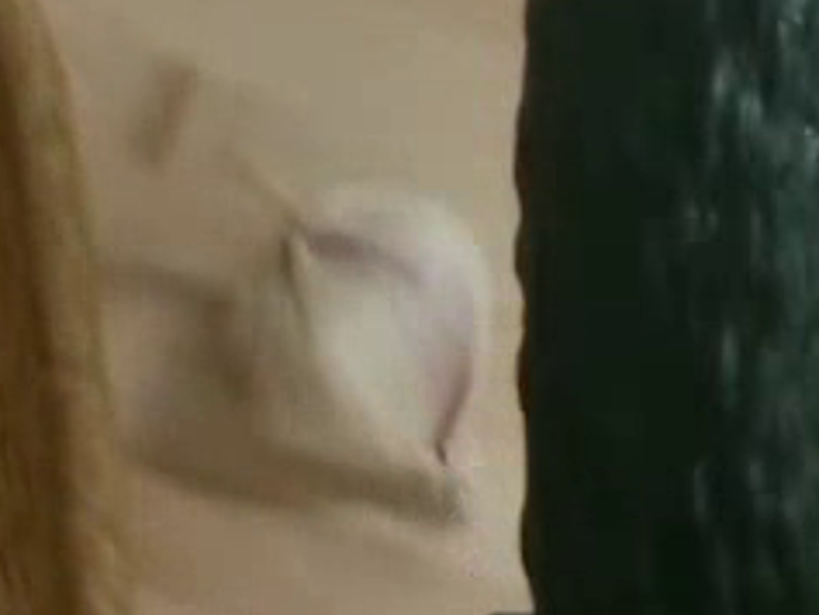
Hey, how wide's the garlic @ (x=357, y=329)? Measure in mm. 44
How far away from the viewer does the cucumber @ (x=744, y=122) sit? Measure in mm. 138
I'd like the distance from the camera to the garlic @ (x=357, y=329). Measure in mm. 341
